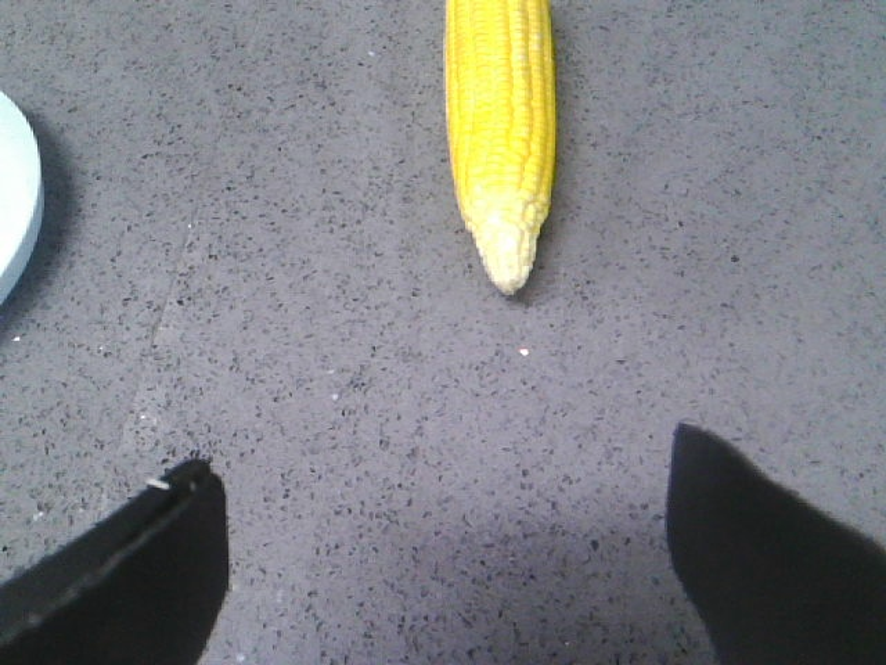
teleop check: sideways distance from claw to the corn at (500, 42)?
Right by 2.2 cm
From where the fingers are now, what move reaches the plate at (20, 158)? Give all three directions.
Left by 18.8 cm / up by 3.0 cm / forward by 20.8 cm
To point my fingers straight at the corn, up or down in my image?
Up
